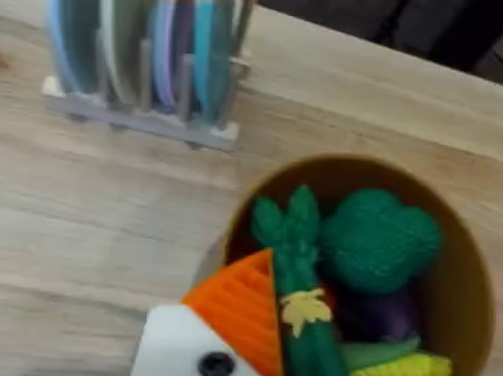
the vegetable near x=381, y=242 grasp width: 5.1cm
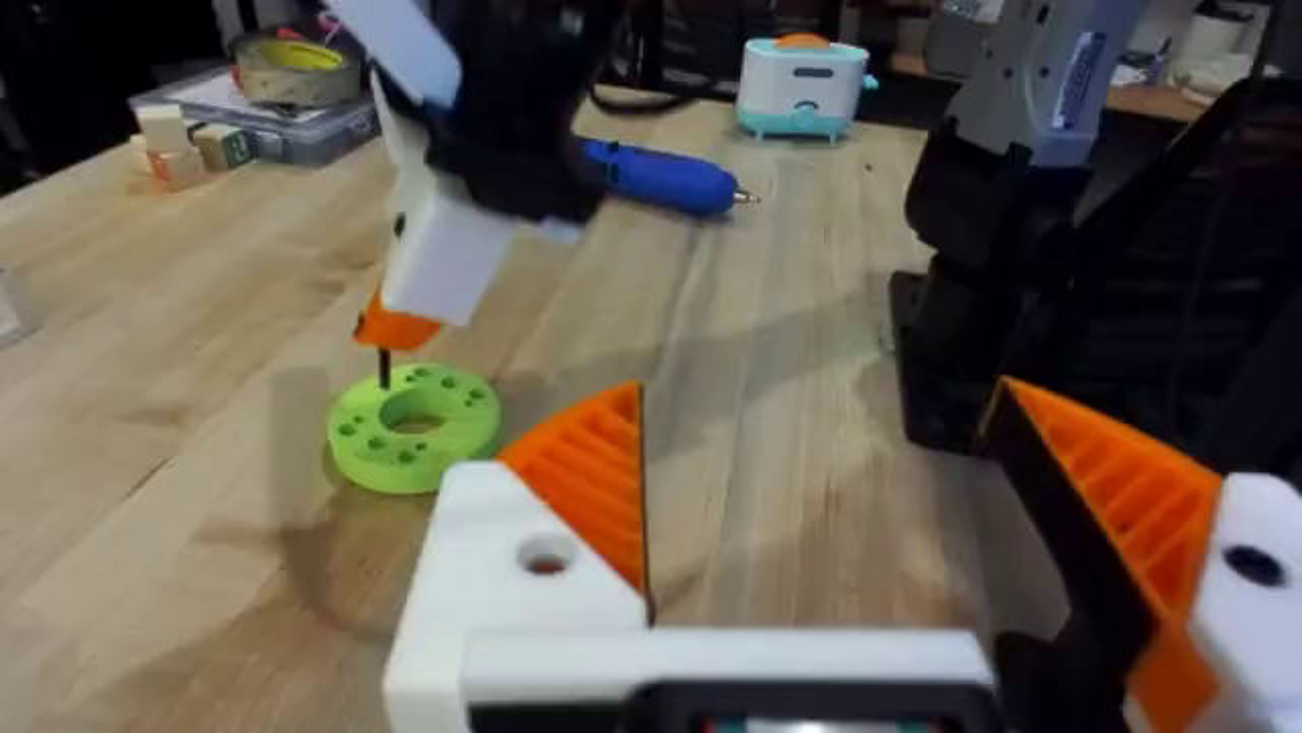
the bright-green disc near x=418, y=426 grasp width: 8.4cm
